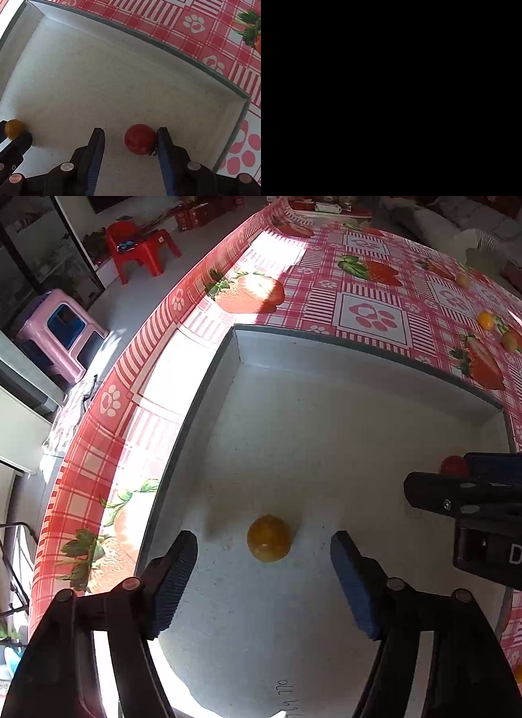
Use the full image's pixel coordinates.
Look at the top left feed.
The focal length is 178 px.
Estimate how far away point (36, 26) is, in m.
0.170
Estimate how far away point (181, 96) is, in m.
0.129
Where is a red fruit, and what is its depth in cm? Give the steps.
Pixel: (141, 139)
Endpoints: (140, 123), (140, 155)
Size in pixels = 155 − 123 = 32 px
Actual size ≈ 2.2 cm
Depth = focal length × actual size / size in pixels = 178 × 2.2 / 32 = 12.2 cm
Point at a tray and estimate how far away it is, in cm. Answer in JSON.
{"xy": [134, 30], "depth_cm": 11.3}
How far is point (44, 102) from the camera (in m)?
0.152
